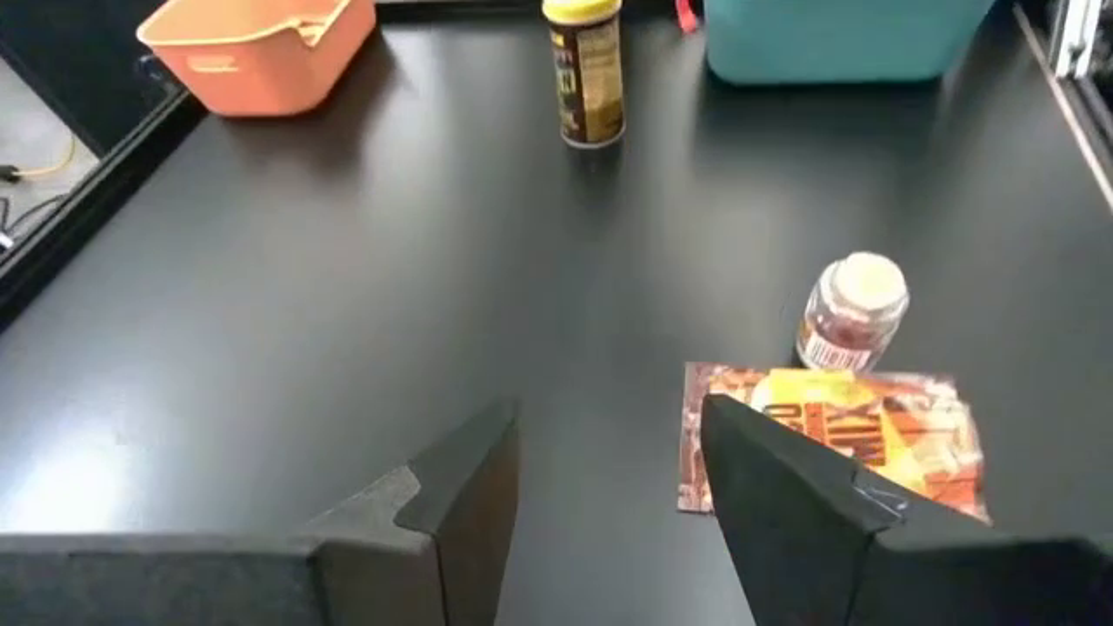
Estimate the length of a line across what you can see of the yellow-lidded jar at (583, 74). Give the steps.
Actual size ≈ 4.6 cm
Edge pixels: (555, 75), (621, 73)
Size in pixels = √((621 − 555)² + (75 − 73)²) = 66 px
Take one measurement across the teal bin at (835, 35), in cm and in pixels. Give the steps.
Actual size ≈ 17.9 cm
Edge pixels: (706, 42), (969, 42)
Size in pixels = 969 − 706 = 263 px
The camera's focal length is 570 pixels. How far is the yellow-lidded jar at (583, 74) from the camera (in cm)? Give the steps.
Depth = focal length × actual size / size in pixels = 570 × 4.6 / 66 = 39.7 cm
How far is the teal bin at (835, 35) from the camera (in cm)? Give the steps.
Depth = focal length × actual size / size in pixels = 570 × 17.9 / 263 = 38.8 cm
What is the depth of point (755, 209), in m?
0.367
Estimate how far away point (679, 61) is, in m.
0.479
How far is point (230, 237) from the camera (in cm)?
41.9
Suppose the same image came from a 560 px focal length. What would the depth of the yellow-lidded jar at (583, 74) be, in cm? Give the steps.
Depth = focal length × actual size / size in pixels = 560 × 4.6 / 66 = 39.0 cm
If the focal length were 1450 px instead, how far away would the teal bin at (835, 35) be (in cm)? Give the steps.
Depth = focal length × actual size / size in pixels = 1450 × 17.9 / 263 = 98.7 cm
